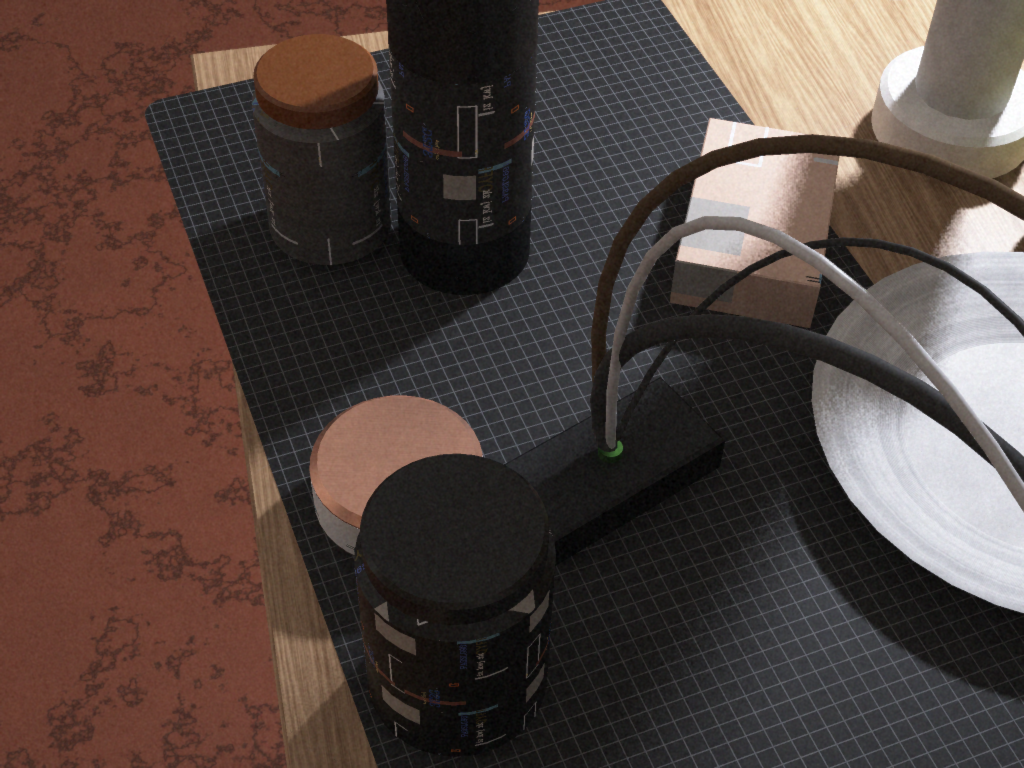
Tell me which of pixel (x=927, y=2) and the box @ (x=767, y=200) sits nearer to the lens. The box @ (x=767, y=200)
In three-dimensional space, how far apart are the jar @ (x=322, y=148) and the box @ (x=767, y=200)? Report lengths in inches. Roughly 10.1 inches
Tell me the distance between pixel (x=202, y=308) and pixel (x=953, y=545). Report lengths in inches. Roughly 53.4 inches
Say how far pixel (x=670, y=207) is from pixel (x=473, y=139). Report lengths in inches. Roughly 7.1 inches
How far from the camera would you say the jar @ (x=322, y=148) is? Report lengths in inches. Roughly 31.5 inches
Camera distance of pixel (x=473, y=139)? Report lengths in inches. Roughly 30.4 inches
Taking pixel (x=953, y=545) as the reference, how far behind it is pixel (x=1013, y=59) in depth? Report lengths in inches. Roughly 5.7 inches
